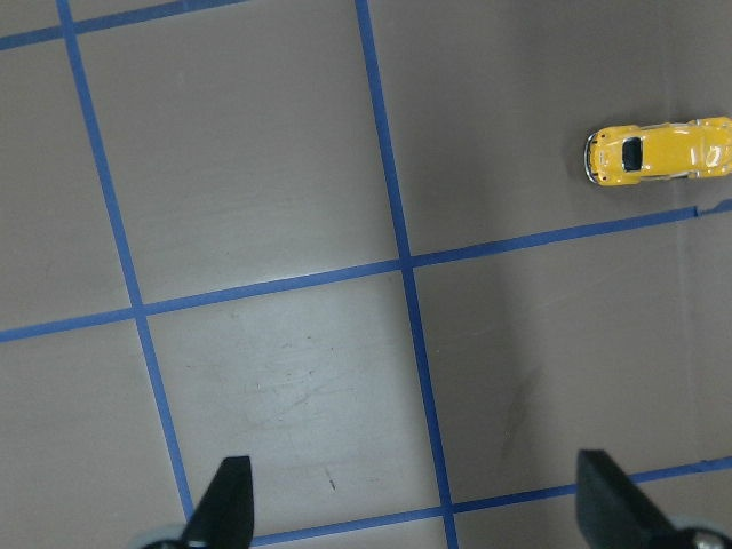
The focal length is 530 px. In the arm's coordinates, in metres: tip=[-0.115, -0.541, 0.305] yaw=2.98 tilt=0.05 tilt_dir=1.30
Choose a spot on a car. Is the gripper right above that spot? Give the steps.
Car: at (623, 154)
Where the gripper would land: (385, 287)
Error right in the picture ≈ 0.189 m
Error up in the picture ≈ 0.112 m
Picture right, in the arm's axes = (cos(yaw), sin(yaw)) = (cos(2.98), sin(2.98)) = (-0.987, 0.161)
Picture up, in the arm's axes = (-sin(yaw), cos(yaw)) = (-0.161, -0.987)
Move = error right × picture right + error up × picture up = 0.189 × (-0.987, 0.161) + 0.112 × (-0.161, -0.987) = (-0.205, -0.080) m
New position = tip + move = (-0.115, -0.541) + (-0.205, -0.080) = (-0.320, -0.621) m
Distance to move = √((-0.205)² + (-0.080)²) = 0.220 m
Lined up (within 0.02 m)? 0.220 ≥ 0.02, so no
